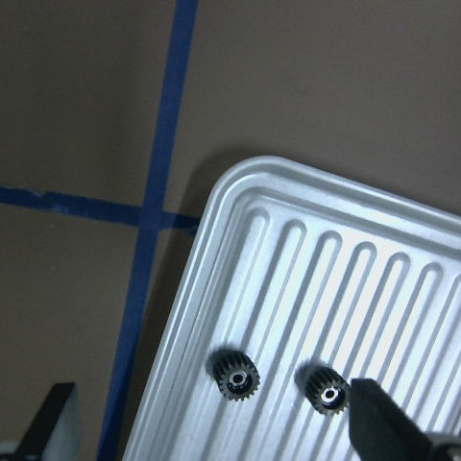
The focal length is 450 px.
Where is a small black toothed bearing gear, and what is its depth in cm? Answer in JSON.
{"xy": [236, 375], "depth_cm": 23.3}
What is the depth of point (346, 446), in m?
0.251
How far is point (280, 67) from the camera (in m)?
0.215
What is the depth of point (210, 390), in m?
0.238
